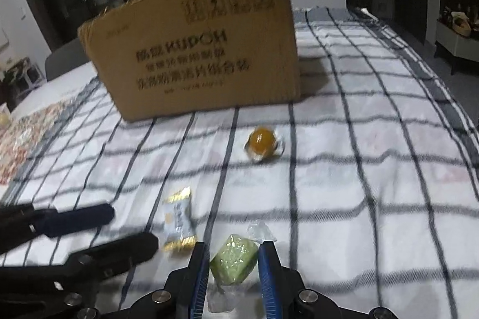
Q: Out of the pale green sweet at (235, 260) and the box at (212, 40), which is the smaller object in actual size?
A: The pale green sweet.
Q: Which 3D move takes the small amber sweet at (262, 144) to the box at (212, 40), stated as camera left/right, up/down and forward/back distances? Answer in centimeters.
A: Left 4.5 cm / up 10.2 cm / back 0.2 cm.
Q: I need the box at (212, 40) at the checked cloth at (384, 199). Do I move it left or right in the picture?
A: Right.
Q: Would the robot find the small amber sweet at (262, 144) too wide for its fingers, which open to 1 cm? True or false?
A: True.
Q: From the camera's view, to reach the pale green sweet at (235, 260), which way must the checked cloth at (384, 199) travel horizontally?
A: Left.
Q: depth check: moving the pale green sweet at (235, 260) to the small amber sweet at (262, 144), does it go closer to the camera or farther from it?
A: Farther.
